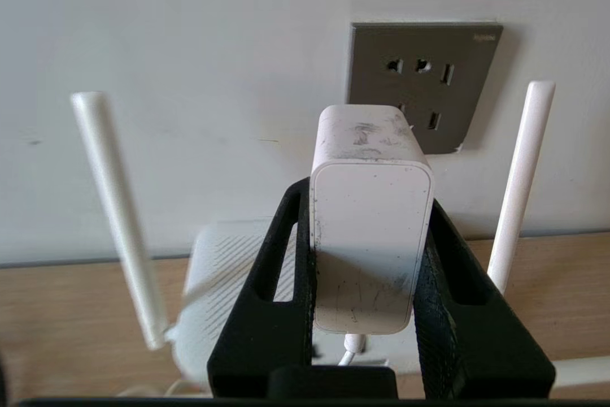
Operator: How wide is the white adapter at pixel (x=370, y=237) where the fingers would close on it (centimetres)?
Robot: 3.0 centimetres
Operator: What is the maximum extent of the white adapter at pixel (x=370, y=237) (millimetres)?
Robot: 72 millimetres
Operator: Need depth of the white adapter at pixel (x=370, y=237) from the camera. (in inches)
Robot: 3.7 inches
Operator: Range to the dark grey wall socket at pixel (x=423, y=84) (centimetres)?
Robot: 24.0 centimetres
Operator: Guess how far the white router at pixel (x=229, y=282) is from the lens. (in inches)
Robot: 10.9 inches
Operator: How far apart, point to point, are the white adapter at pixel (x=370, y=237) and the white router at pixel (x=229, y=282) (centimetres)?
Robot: 20.7 centimetres
